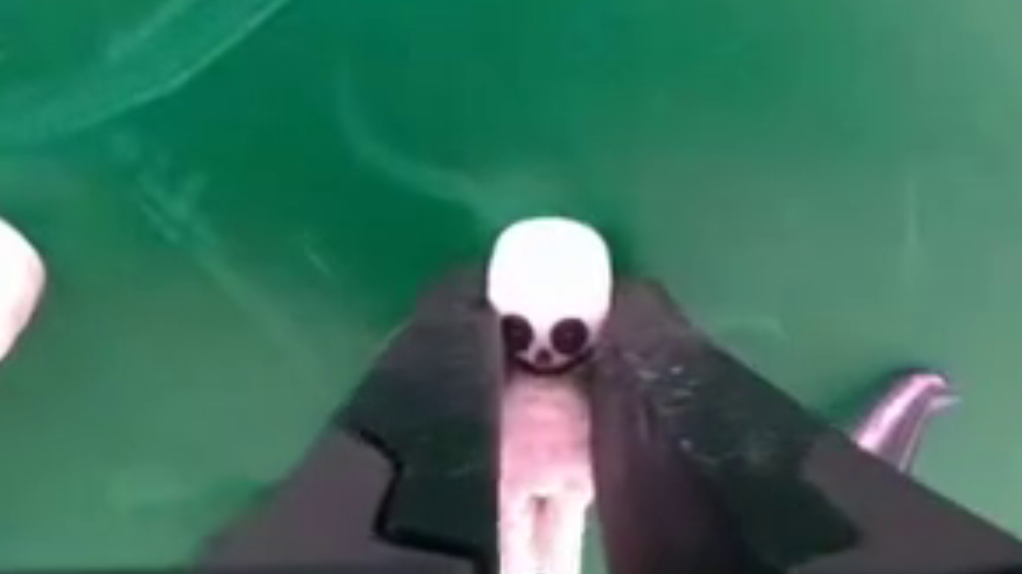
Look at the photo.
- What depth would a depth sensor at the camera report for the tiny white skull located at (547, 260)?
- 10.0 cm.
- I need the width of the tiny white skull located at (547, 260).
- 1.1 cm.
